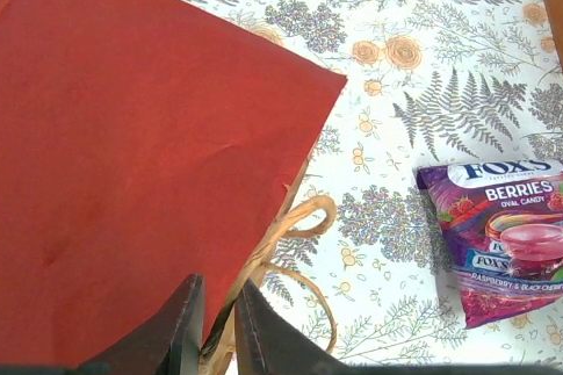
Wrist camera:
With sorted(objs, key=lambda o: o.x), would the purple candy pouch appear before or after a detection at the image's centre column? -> After
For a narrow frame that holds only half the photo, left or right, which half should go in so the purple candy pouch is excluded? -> Left
